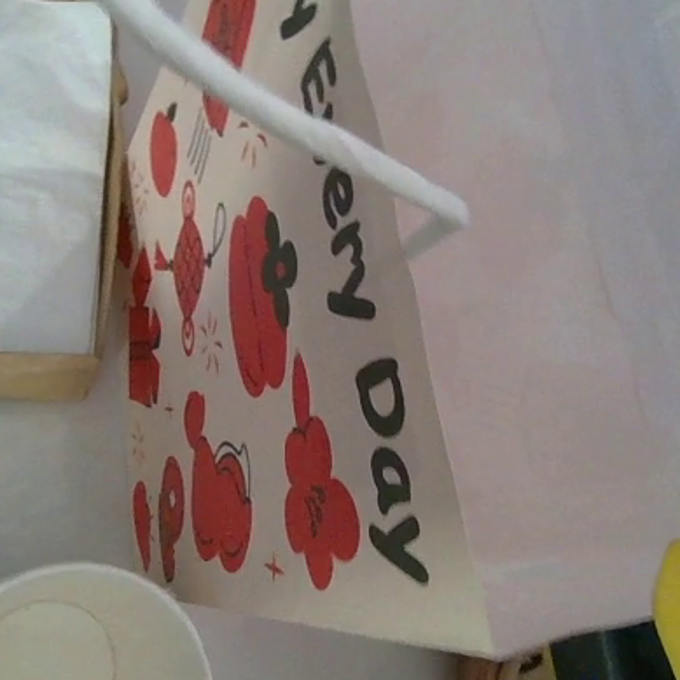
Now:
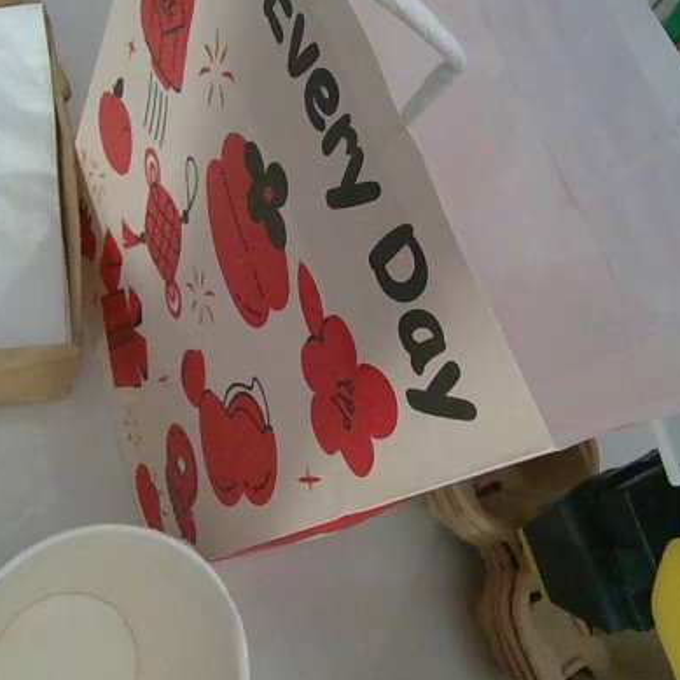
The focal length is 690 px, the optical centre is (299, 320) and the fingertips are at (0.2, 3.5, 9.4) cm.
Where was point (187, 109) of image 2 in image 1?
[225, 156]
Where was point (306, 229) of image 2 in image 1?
[307, 321]
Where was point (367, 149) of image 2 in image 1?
[369, 266]
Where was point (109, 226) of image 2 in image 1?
[145, 241]
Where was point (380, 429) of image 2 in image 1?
[341, 550]
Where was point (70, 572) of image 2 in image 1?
[65, 587]
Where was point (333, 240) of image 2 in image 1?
[327, 342]
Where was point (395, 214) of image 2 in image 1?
[385, 344]
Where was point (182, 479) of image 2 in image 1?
[171, 513]
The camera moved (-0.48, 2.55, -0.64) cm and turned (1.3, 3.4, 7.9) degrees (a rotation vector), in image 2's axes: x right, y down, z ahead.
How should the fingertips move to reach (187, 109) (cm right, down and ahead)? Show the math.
In image 1: (225, 156)
Lens distortion: small
With the camera's turn undone = (225, 156) rotated by (-1.3, -3.4, -7.9) degrees = (163, 186)
Parallax in y = 186 − 109 = 77 px
Pixels from centre = 186 − 320 = -134 px
Depth = (focal length × move down − pixels from centre × move ahead) ÷ parallax = (690 × 2.55 − (-134) × (-0.64)) ÷ 77 = (1759.5 − 85.76) ÷ 77 = 1673.74 ÷ 77 = 21.7 cm
Right of the camera = (x − centre x) × depth ÷ focal length = (187 − 299) × 21.7 ÷ 690 = -3.5 cm
Down from the camera = (y − centre y) × depth ÷ focal length = (109 − 320) × 21.7 ÷ 690 = -6.6 cm
Offset = (right, down, depth) − fingertips = (-3.5, -6.6, 21.7) − (0.2, 3.5, 9.4) = (-3.7, -10.1, 12.3) cm
If I closed now, would that point be between the fingertips? no
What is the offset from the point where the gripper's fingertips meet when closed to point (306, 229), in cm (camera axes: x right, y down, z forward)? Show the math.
In image 1: (307, 321)
Lens distortion: small
With the camera's turn undone = (307, 321) rotated by (-1.3, -3.4, -7.9) degrees = (267, 338)
Parallax in y = 338 − 229 = 109 px
Pixels from centre = 338 − 320 = 18 px
Depth = (focal length × move down − pixels from centre × move ahead) ÷ parallax = (690 × 2.55 − 18 × (-0.64)) ÷ 109 = (1759.5 − (-11.52)) ÷ 109 = 1771.02 ÷ 109 = 16.2 cm
Right of the camera = (x − centre x) × depth ÷ focal length = (306 − 299) × 16.2 ÷ 690 = 0.2 cm
Down from the camera = (y − centre y) × depth ÷ focal length = (229 − 320) × 16.2 ÷ 690 = -2.1 cm
Offset = (right, down, depth) − fingertips = (0.2, -2.1, 16.2) − (0.2, 3.5, 9.4) = (0.0, -5.6, 6.8) cm
If I closed now, would that point be between the fingertips? no
